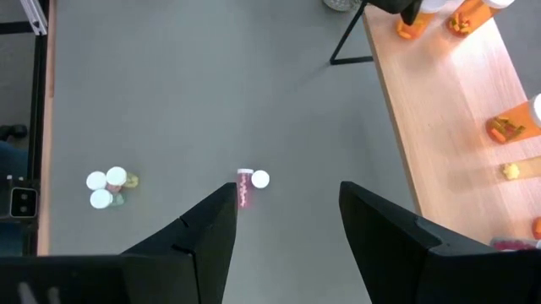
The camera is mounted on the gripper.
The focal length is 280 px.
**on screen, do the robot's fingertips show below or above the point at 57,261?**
above

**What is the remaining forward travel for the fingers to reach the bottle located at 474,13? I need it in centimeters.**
about 29.9 centimeters

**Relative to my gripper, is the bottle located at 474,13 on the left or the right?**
right

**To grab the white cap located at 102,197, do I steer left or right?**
left

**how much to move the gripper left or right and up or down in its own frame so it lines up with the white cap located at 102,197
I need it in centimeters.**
left 24.2 centimeters, down 13.9 centimeters

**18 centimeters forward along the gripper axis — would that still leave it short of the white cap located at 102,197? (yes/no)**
yes

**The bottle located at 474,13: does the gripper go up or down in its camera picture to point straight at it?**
up

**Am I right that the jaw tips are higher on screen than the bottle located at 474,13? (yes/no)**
no

